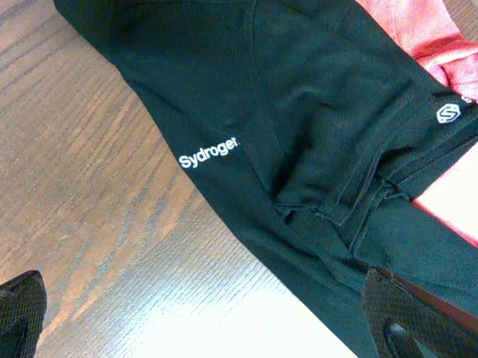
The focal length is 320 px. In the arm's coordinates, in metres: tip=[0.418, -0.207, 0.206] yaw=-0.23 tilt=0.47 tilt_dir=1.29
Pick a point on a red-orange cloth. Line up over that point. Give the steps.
Red-orange cloth: pixel (464, 63)
Spot straight below the gripper: (195, 223)
Offset right in the image ≈ 0.240 m
Offset up in the image ≈ 0.149 m
Image right, in the arm's axes = (cos(yaw), sin(yaw)) = (cos(-0.23), sin(-0.23)) = (0.974, -0.228)
Image up, in the arm's axes = (-sin(yaw), cos(yaw)) = (0.228, 0.974)
Move = offset right · image right + offset up · image up = 0.240 · (0.974, -0.228) + 0.149 · (0.228, 0.974) = (0.268, 0.090) m
Goal = tip + move = (0.418, -0.207) + (0.268, 0.090) = (0.686, -0.117) m
Length of the move = √(0.268² + 0.090²) = 0.283 m
Lined up already (within 0.02 m)? 0.283 ≥ 0.02, so no
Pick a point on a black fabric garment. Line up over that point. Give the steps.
Black fabric garment: pixel (314, 128)
Spot straight below the gripper: (195, 223)
Offset right in the image ≈ 0.106 m
Offset up in the image ≈ 0.088 m
Image right, in the arm's axes = (cos(yaw), sin(yaw)) = (cos(-0.23), sin(-0.23)) = (0.974, -0.228)
Image up, in the arm's axes = (-sin(yaw), cos(yaw)) = (0.228, 0.974)
Move = offset right · image right + offset up · image up = 0.106 · (0.974, -0.228) + 0.088 · (0.228, 0.974) = (0.123, 0.062) m
Goal = tip + move = (0.418, -0.207) + (0.123, 0.062) = (0.541, -0.145) m
Length of the move = √(0.123² + 0.062²) = 0.138 m
Lined up already (within 0.02 m)? 0.138 ≥ 0.02, so no
